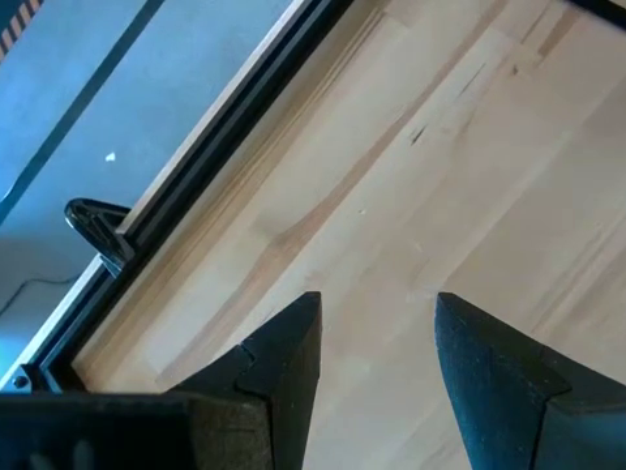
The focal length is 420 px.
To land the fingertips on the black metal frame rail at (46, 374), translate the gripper 0.249 m left, 0.159 m down and 0.178 m forward.
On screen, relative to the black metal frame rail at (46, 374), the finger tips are higher.
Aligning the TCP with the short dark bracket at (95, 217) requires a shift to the left.
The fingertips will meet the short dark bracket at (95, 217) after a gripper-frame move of 0.207 m left, 0.041 m down and 0.217 m forward.
